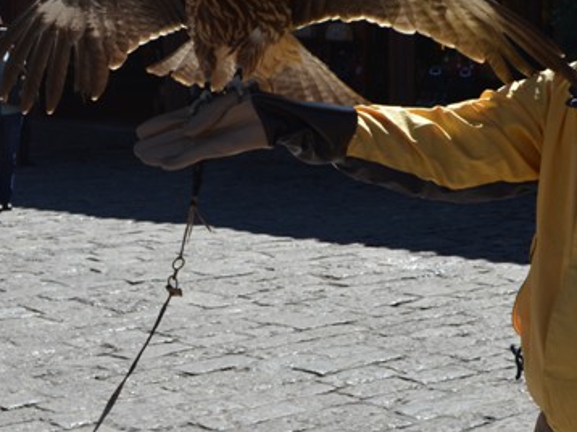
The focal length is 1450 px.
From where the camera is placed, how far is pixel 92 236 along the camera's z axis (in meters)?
11.9

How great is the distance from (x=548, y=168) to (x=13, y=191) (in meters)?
12.4

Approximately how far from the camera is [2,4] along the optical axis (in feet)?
72.5

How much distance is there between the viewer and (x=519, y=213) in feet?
42.3

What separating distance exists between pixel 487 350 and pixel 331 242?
12.1 feet

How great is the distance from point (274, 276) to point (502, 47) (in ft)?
22.1

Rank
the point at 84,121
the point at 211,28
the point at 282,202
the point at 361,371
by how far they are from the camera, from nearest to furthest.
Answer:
the point at 211,28, the point at 361,371, the point at 282,202, the point at 84,121

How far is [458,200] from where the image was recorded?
10.1 ft

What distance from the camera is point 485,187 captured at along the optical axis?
2.98 m

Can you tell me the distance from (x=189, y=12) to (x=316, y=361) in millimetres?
4229

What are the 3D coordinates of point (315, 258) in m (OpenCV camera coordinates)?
(0.19, 0.31, 10.56)

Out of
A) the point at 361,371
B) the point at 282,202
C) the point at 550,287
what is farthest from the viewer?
the point at 282,202

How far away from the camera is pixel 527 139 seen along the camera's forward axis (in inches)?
113

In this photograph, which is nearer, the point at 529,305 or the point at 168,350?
the point at 529,305

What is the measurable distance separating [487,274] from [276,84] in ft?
20.1

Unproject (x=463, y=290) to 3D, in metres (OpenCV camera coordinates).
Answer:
(1.13, 0.49, 9.33)

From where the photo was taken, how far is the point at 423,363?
7.39 meters

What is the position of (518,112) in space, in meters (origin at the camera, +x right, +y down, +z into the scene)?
(0.46, -0.21, 2.87)

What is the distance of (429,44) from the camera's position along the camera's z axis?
17913 millimetres

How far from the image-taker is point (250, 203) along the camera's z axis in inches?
533

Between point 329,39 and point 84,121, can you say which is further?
point 84,121

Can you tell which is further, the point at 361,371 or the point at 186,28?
the point at 361,371

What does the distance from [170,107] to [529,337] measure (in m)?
16.9
